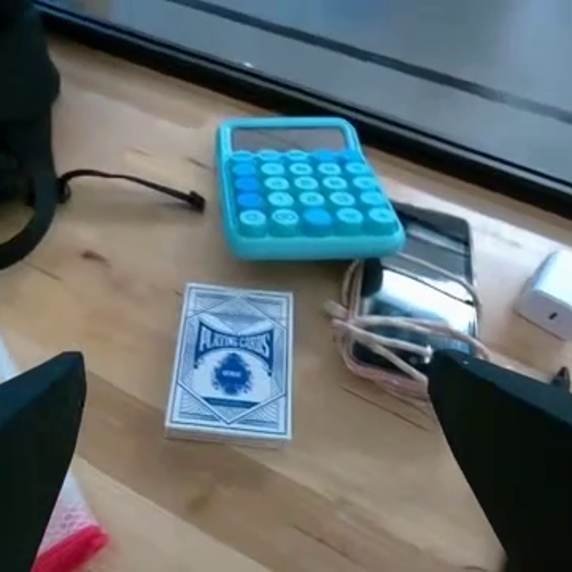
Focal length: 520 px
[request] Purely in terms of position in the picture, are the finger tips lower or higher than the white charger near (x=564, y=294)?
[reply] lower
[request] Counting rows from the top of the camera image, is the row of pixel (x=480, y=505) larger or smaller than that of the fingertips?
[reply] larger
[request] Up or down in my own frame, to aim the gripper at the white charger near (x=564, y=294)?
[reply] down
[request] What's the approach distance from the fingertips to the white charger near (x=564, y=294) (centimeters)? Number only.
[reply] 19.5
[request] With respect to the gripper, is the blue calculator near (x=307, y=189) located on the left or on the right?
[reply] right
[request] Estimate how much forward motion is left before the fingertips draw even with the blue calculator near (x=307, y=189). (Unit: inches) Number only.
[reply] 9.4
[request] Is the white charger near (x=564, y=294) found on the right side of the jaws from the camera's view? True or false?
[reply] true
